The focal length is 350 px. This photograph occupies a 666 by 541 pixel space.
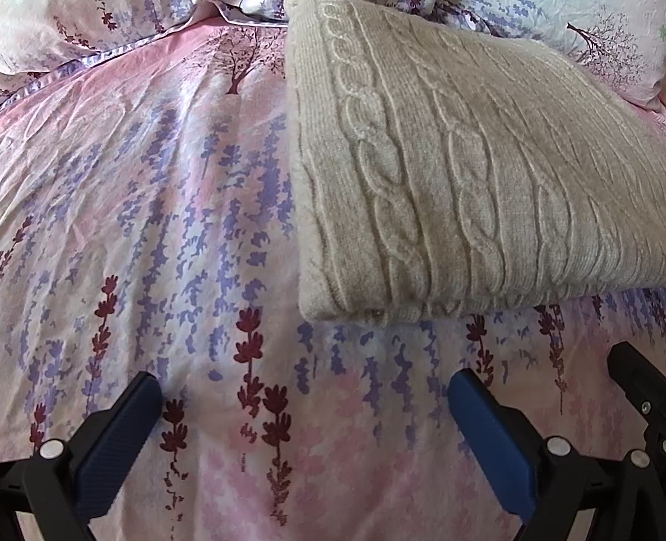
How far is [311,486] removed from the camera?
9.0 cm

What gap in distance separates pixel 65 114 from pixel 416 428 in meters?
0.29

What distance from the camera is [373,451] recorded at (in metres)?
0.10

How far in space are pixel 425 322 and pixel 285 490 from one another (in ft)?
0.25

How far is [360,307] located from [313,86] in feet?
0.26

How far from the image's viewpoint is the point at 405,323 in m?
0.12

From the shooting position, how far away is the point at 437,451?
99 millimetres

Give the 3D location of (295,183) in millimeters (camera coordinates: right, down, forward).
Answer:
(-12, -28, 108)

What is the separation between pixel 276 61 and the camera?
7.91 inches

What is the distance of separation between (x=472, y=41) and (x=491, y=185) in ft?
0.37

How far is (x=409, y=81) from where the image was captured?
10.5 centimetres

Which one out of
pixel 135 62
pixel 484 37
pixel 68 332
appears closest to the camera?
pixel 68 332

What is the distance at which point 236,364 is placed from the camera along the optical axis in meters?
0.11

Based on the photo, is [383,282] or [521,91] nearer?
[383,282]

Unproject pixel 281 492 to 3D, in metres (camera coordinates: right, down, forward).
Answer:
(-0.015, 0.068, 0.088)

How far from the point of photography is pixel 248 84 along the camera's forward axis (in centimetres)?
18.5

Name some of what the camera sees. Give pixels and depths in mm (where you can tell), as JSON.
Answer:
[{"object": "beige cable-knit sweater", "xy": [465, 167]}, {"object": "pink floral bedspread", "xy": [140, 251], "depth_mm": 129}]

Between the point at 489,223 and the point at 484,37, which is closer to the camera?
the point at 489,223
